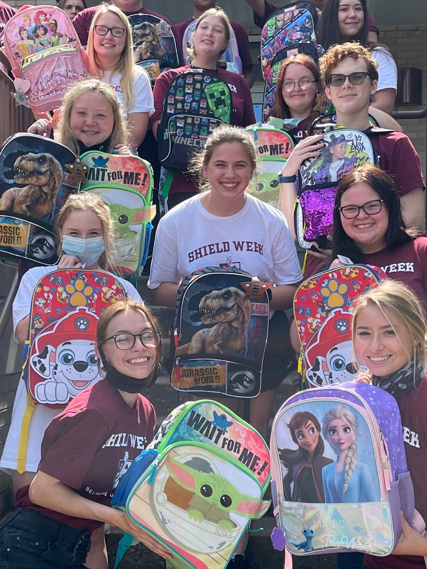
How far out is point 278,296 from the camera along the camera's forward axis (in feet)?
14.0

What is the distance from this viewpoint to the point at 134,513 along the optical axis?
2.93m

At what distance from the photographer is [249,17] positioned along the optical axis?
36.8ft

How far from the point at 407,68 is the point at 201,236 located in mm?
7559

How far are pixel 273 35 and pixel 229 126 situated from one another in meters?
1.39

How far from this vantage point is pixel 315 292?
3.74 meters

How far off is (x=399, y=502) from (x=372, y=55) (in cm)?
318

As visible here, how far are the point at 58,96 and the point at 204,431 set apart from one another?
291 centimetres

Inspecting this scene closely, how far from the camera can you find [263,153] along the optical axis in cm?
514

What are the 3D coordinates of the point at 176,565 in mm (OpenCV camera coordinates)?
(-112, 841, 2973)

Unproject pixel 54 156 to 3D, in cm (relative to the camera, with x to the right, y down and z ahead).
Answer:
(-71, -57, 454)

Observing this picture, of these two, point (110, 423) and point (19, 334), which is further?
point (19, 334)

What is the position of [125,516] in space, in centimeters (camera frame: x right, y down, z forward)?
(-26, 69, 297)

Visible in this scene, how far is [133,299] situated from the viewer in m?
3.99

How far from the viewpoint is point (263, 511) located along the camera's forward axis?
297 centimetres

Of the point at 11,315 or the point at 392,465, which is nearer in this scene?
the point at 392,465

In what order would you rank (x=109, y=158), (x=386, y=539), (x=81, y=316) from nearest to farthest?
1. (x=386, y=539)
2. (x=81, y=316)
3. (x=109, y=158)

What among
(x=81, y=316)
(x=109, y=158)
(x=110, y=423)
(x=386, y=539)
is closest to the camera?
(x=386, y=539)

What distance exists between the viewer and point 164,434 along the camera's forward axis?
2.96 meters

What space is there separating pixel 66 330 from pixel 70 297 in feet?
0.44

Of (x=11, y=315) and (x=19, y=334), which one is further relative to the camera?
(x=11, y=315)

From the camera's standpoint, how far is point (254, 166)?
14.3ft

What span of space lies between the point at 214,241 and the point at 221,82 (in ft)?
4.78
